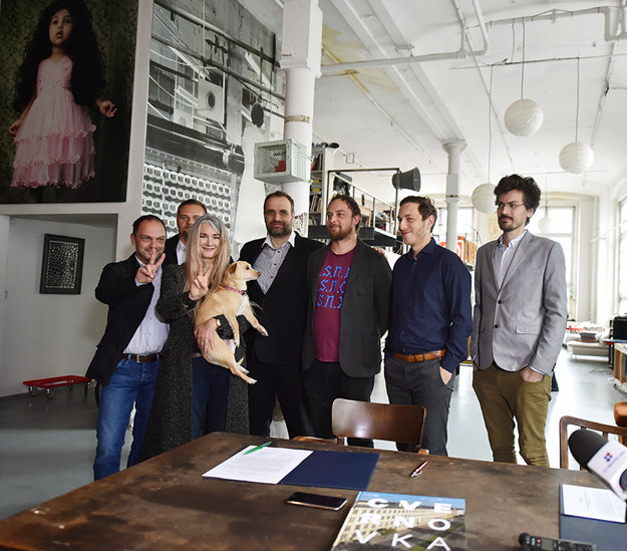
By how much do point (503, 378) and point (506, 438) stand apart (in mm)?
334

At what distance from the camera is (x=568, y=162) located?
7809 millimetres

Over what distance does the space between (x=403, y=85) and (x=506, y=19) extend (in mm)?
1949

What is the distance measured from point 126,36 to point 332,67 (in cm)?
332

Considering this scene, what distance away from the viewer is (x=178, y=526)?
1.32m

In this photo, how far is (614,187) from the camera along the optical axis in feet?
53.1

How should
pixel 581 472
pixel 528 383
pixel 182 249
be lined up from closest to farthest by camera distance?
pixel 581 472, pixel 528 383, pixel 182 249

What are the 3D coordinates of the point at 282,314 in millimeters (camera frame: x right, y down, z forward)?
(-178, 224, 3238)

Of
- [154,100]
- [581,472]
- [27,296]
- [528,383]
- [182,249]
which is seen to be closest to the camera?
[581,472]

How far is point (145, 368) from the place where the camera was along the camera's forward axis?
2.95m

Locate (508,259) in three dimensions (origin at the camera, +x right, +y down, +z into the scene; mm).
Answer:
(1036, -85, 3016)

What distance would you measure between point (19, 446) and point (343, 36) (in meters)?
5.84

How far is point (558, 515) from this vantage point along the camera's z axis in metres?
1.44

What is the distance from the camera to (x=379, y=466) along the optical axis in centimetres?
179

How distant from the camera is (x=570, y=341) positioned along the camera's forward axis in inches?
516

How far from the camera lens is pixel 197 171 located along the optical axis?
5.74 m

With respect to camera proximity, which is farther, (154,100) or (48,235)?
(48,235)

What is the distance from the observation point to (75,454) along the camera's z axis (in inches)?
175

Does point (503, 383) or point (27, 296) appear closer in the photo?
point (503, 383)

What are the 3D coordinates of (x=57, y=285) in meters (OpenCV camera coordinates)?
(-3.14, 0.12, 6.95)

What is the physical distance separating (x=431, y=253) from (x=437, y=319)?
365 millimetres

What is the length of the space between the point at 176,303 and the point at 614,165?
14.3 m
